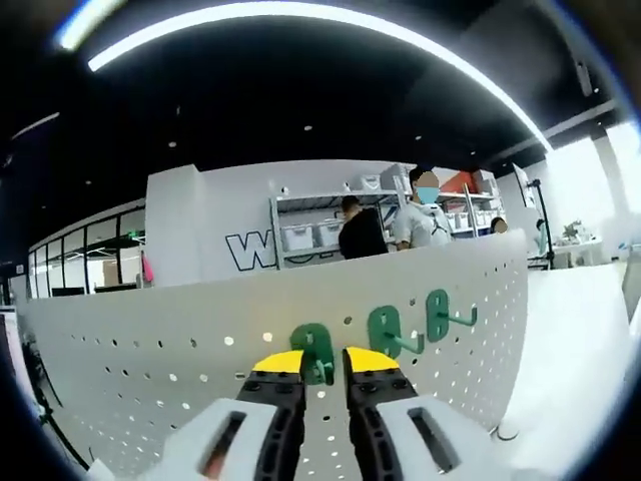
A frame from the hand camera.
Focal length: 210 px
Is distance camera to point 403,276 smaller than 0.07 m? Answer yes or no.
No
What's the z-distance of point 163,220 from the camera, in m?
Approximately 2.10 m
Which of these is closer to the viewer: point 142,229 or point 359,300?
Point 359,300
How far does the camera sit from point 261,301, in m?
Approximately 0.12 m
